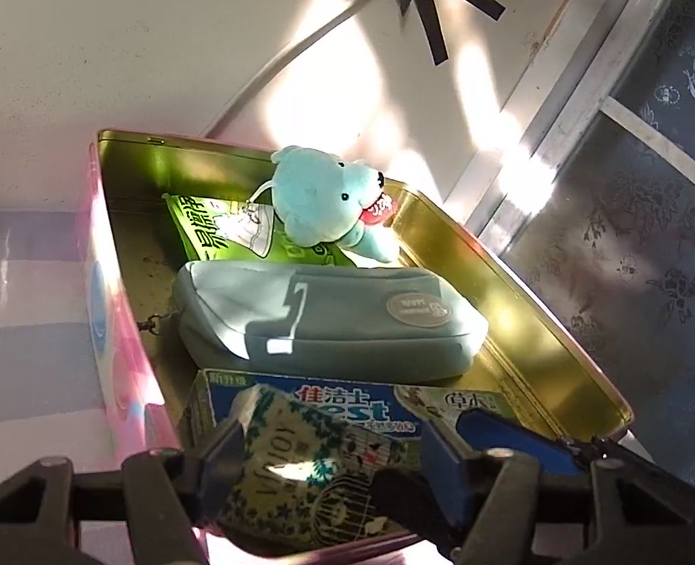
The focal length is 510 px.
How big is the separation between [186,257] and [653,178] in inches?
20.49

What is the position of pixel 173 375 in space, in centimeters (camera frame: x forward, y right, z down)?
(24.6, -8.9, 4.7)

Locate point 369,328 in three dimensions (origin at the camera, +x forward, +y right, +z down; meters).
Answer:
(0.308, 0.014, 0.028)

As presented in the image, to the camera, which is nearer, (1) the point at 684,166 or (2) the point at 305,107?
(2) the point at 305,107

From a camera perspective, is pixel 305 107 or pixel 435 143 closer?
pixel 305 107

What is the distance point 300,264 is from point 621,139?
45.3 cm

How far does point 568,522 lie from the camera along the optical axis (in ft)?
0.288

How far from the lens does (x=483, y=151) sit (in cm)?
61.9

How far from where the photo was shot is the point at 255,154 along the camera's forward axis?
1.271 ft

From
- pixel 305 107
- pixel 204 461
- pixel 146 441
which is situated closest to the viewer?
pixel 204 461

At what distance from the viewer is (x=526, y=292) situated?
38.8 cm

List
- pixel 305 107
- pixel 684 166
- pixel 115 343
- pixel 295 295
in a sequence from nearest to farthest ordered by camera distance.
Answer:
pixel 115 343
pixel 295 295
pixel 305 107
pixel 684 166

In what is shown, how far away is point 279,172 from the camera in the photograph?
36.2 cm

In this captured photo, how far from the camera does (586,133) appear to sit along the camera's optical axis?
0.570m

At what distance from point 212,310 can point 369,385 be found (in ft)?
0.302

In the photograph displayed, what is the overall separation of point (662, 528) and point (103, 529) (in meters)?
0.185

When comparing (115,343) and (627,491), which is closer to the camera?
(627,491)

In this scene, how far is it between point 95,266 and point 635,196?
572 millimetres

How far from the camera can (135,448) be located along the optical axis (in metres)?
0.168

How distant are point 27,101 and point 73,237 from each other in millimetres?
101

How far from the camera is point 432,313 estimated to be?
35.7 cm

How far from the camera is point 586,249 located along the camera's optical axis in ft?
1.924

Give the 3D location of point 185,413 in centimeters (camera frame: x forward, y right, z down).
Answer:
(22.6, -7.7, 6.2)
